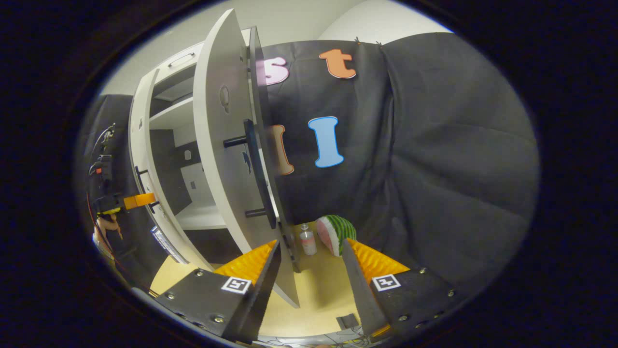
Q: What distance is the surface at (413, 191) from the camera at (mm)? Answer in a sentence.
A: The surface at (413, 191) is at a depth of 609 mm.
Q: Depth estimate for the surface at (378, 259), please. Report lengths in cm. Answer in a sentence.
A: Measured from the camera, the surface at (378, 259) is 9.4 cm away.
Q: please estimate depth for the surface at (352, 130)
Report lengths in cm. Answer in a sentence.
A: Relative to the camera, the surface at (352, 130) sits at a depth of 68.2 cm.
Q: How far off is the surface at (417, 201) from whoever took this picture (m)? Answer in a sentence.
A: The surface at (417, 201) appears at a camera distance of 0.584 m.
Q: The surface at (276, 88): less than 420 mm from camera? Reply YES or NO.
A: NO
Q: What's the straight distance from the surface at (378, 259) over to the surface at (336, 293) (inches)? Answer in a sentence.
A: distance from the surface at (378, 259) to the surface at (336, 293) is roughly 17.0 in
